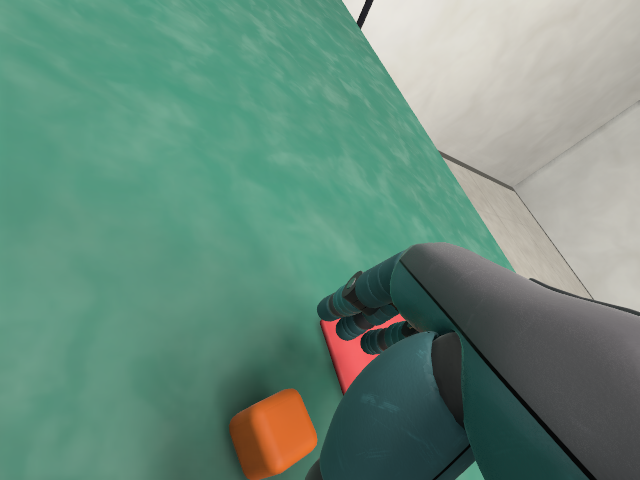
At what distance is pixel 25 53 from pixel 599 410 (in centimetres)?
31.6

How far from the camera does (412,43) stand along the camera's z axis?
2450 mm

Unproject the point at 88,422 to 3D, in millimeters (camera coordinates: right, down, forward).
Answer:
(-92, 73, 141)

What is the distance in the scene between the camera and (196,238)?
0.223 m

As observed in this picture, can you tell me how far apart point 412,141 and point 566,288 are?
3960 millimetres

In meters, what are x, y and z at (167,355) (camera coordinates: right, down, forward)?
(-0.075, 0.057, 0.173)

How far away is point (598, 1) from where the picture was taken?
8.673 ft

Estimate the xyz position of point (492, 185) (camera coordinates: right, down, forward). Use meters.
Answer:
(2.086, -0.659, 4.263)

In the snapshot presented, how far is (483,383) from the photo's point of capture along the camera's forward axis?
0.206ft

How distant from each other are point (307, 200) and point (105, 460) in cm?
23.3

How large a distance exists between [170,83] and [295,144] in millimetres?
126

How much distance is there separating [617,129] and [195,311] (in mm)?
5498

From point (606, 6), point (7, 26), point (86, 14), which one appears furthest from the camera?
point (606, 6)

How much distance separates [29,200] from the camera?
174mm

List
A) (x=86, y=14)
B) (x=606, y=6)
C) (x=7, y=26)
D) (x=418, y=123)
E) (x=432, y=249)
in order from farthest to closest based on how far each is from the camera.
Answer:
1. (x=606, y=6)
2. (x=418, y=123)
3. (x=86, y=14)
4. (x=7, y=26)
5. (x=432, y=249)

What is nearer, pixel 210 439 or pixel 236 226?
pixel 210 439

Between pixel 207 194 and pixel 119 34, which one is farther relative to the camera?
pixel 119 34

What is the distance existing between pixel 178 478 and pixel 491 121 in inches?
157.36

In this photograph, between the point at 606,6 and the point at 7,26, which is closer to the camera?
the point at 7,26

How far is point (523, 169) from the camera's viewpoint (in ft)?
15.102

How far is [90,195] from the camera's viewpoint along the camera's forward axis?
195mm

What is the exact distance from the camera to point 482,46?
2.664 m

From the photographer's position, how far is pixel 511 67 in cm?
294.8
